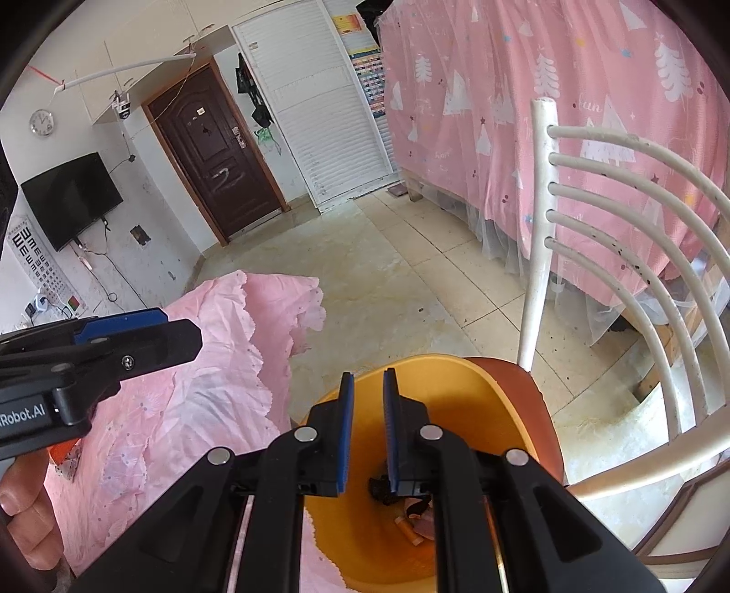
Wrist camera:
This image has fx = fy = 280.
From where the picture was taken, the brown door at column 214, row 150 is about 224.8 centimetres away.
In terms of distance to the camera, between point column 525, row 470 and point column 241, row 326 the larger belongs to point column 241, row 326.
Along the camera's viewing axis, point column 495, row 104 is 77.7 centimetres out.
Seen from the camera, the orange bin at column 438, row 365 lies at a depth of 27.6 centimetres.
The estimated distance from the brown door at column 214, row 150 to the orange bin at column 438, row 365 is 309.0 centimetres.
